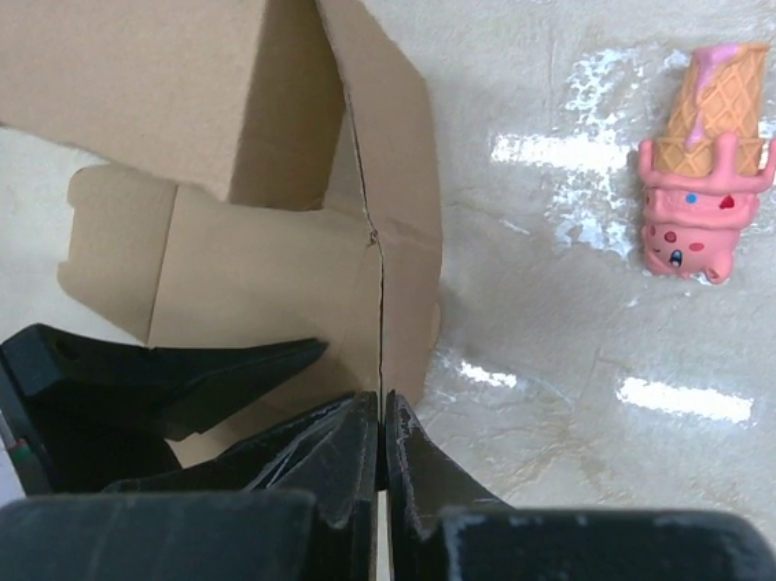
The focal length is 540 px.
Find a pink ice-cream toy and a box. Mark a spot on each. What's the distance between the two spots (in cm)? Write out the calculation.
Pink ice-cream toy: pixel (703, 179), depth ≈ 16.3 cm
Box: pixel (311, 253), depth ≈ 24.0 cm
Offset in the image plane ≈ 13.1 cm
Depth offset = 24.0 - 16.3 = 7.7 cm
Total distance = √(offset in the image plane² + depth offset²) = √(13.1² + 7.7²) = 15.2 cm
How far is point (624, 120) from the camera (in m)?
0.198
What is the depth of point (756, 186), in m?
0.161
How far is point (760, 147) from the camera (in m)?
0.163
